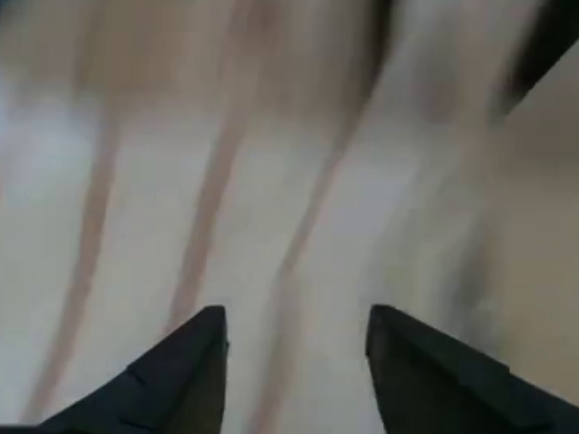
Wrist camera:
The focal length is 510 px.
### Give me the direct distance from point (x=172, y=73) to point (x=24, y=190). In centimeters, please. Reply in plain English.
Point (x=24, y=190) lies at a distance from point (x=172, y=73) of about 7.6 cm.

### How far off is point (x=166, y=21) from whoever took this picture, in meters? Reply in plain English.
Point (x=166, y=21) appears at a camera distance of 0.221 m.

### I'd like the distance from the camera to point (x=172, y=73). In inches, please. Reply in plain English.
The estimated depth of point (x=172, y=73) from the camera is 8.3 in.

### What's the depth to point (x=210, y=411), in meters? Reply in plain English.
From the viewpoint of this photo, point (x=210, y=411) is 0.082 m away.

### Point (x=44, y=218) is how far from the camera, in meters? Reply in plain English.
The z-distance from the camera to point (x=44, y=218) is 0.187 m.

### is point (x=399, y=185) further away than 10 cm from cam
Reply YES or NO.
YES

